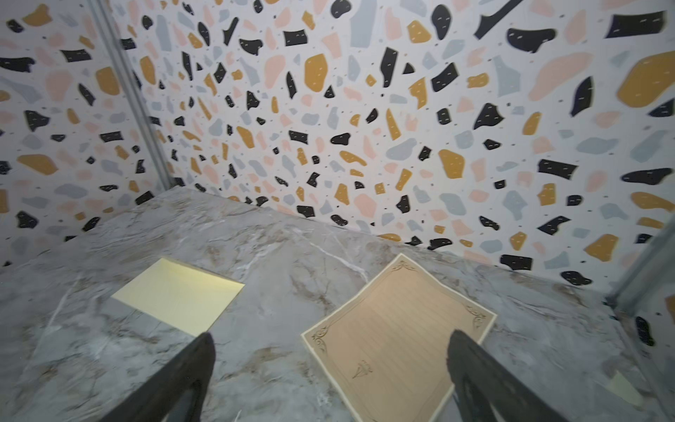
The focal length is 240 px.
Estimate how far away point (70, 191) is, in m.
0.619
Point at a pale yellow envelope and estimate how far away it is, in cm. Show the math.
Location: (179, 293)
Edge pixels: (163, 322), (189, 265)
Apparent size = √((189 − 163)² + (322 − 265)²) = 63 px
True size ≈ 11.6 cm
Depth = focal length × true size ÷ apparent size = 240 × 11.6 ÷ 63 = 44.2 cm
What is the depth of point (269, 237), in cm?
58.0
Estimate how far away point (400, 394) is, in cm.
31.1
